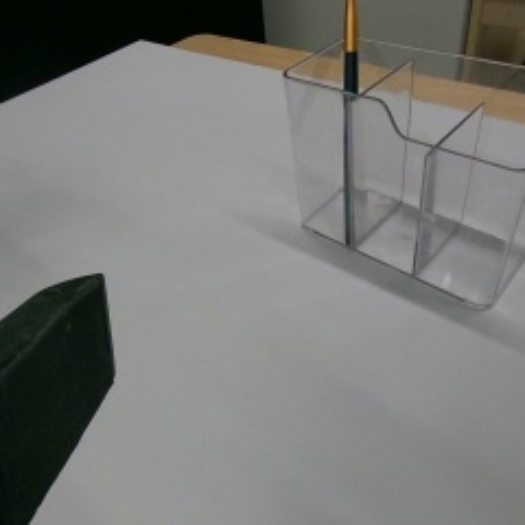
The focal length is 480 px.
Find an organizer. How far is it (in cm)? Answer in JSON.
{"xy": [427, 152], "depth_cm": 20.4}
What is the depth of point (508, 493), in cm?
17.9
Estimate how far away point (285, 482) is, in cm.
19.1
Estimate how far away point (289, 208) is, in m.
0.320
